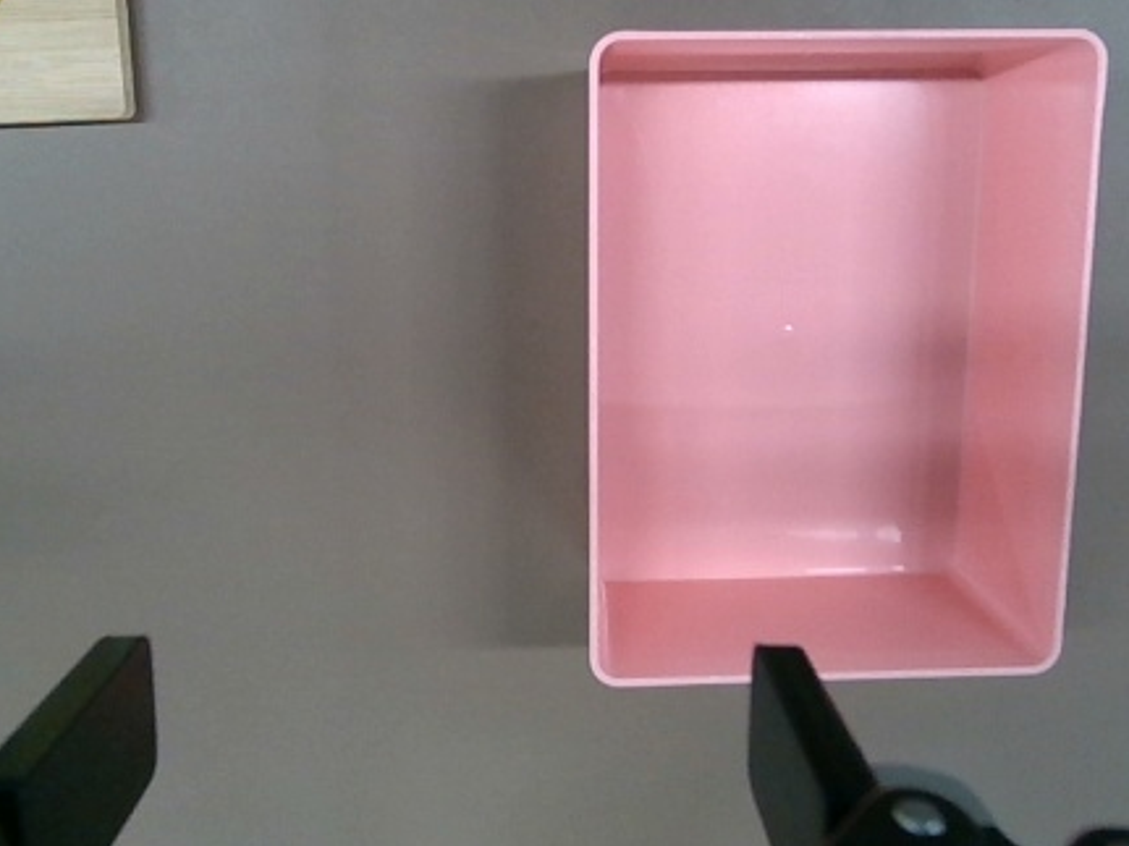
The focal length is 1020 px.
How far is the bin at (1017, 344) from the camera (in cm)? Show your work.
Actual span ≈ 25.6 cm
Edges: (590, 358), (1083, 358)
Span in pixels = 1083 - 590 = 493 px
Distance from the camera = focal length * actual span / span in pixels = 1020 * 25.6 / 493 = 53.0 cm
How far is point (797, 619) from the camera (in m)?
0.560
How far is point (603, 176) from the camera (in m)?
0.571
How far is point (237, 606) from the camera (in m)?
0.605
